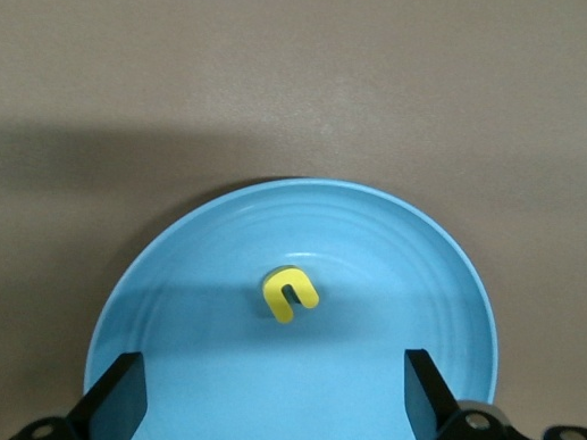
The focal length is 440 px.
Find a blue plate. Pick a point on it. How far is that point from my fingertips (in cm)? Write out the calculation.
Where the fingertips would meet: at (275, 356), depth ~ 16.4 cm
Blue plate: at (250, 390), depth ~ 22.2 cm
Ahead = object depth - fingertip depth = 22.2 - 16.4 = 5.8 cm
Right of the fingertips ~ -1.7 cm
Down from the fingertips ~ 3.9 cm
Distance = sqrt(ahead**2 + right**2 + down**2) = sqrt(5.8**2 + (-1.7)**2 + 3.9**2) = 7.2 cm
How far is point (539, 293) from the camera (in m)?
0.25
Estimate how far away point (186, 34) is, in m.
0.20
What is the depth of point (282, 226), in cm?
21.2
